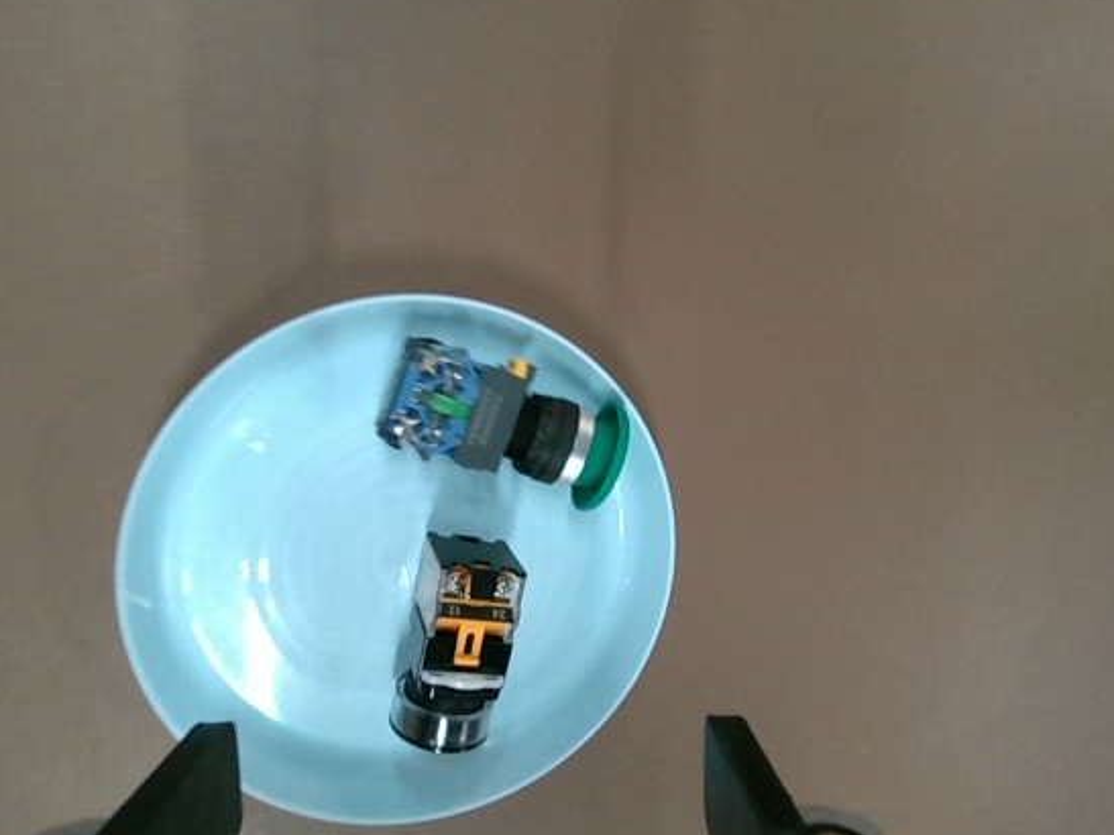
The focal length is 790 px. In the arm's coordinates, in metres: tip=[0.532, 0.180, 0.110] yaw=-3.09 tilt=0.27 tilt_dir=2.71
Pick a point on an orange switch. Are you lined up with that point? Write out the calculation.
Orange switch: pixel (473, 630)
Where the gripper would land: (422, 565)
Gap right in the image: about 0.014 m
Gap up in the image: about -0.018 m
Image right, in the arm's axes = (cos(yaw), sin(yaw)) = (cos(-3.09), sin(-3.09)) = (-0.999, -0.052)
Image up, in the arm's axes = (-sin(yaw), cos(yaw)) = (0.052, -0.999)
Move = gap right * image right + gap up * image up = 0.014 * (-0.999, -0.052) + (-0.018) * (0.052, -0.999) = (-0.015, 0.017) m
Goal = tip + move = (0.532, 0.180) + (-0.015, 0.017) = (0.517, 0.197) m
Length of the move = sqrt((-0.015)^2 + 0.017^2) = 0.023 m
Lined up (within 0.02 m)? 0.023 >= 0.02, so no
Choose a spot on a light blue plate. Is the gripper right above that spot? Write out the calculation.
Light blue plate: pixel (257, 591)
Where the gripper would land: (422, 565)
Gap right in the image: about -0.055 m
Gap up in the image: about -0.011 m
Image right, in the arm's axes = (cos(yaw), sin(yaw)) = (cos(-3.09), sin(-3.09)) = (-0.999, -0.052)
Image up, in the arm's axes = (-sin(yaw), cos(yaw)) = (0.052, -0.999)
Move = gap right * image right + gap up * image up = -0.055 * (-0.999, -0.052) + (-0.011) * (0.052, -0.999) = (0.054, 0.014) m
Goal = tip + move = (0.532, 0.180) + (0.054, 0.014) = (0.586, 0.194) m
Length of the move = sqrt(0.054^2 + 0.014^2) = 0.056 m
Lined up (within 0.02 m)? 0.056 >= 0.02, so no
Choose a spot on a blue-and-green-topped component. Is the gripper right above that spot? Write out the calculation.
Blue-and-green-topped component: pixel (459, 414)
Where the gripper would land: (422, 565)
Gap right in the image: about 0.013 m
Gap up in the image: about 0.050 m
Image right, in the arm's axes = (cos(yaw), sin(yaw)) = (cos(-3.09), sin(-3.09)) = (-0.999, -0.052)
Image up, in the arm's axes = (-sin(yaw), cos(yaw)) = (0.052, -0.999)
Move = gap right * image right + gap up * image up = 0.013 * (-0.999, -0.052) + 0.050 * (0.052, -0.999) = (-0.010, -0.051) m
Goal = tip + move = (0.532, 0.180) + (-0.010, -0.051) = (0.522, 0.129) m
Length of the move = sqrt((-0.010)^2 + (-0.051)^2) = 0.052 m
Lined up (within 0.02 m)? 0.052 >= 0.02, so no
